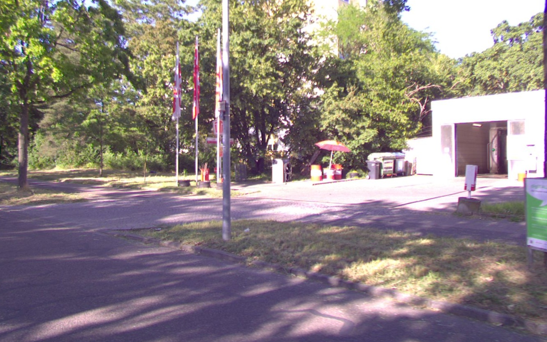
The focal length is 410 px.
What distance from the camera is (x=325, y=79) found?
90.4 ft

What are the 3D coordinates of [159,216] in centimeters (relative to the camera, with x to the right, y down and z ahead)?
(-337, 131, 1223)

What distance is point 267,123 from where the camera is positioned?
25.8 metres

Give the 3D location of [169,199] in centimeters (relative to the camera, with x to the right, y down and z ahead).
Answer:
(-426, 112, 1688)

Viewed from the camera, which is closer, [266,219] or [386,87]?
[266,219]

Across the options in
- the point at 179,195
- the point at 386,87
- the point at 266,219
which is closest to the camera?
the point at 266,219

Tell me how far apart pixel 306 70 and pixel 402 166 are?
26.5 ft

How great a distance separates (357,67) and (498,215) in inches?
961

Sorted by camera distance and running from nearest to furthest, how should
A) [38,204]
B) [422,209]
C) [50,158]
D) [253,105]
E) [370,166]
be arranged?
[422,209]
[38,204]
[253,105]
[370,166]
[50,158]

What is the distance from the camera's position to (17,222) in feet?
39.6

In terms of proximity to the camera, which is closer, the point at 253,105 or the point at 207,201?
the point at 207,201

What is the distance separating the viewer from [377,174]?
76.2 feet

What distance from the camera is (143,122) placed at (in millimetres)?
41124

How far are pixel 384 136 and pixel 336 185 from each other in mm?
11222

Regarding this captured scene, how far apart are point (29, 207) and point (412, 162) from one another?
2100cm

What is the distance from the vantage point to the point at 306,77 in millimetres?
25247

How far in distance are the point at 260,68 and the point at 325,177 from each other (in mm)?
7869

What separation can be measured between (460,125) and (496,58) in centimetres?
2519

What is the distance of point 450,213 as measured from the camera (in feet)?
37.2

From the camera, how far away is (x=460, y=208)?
11291 mm

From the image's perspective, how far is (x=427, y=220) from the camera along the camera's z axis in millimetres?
10052

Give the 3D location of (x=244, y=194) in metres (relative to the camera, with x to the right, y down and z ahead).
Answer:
(-1.25, 0.97, 17.58)

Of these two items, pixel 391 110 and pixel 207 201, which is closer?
pixel 207 201
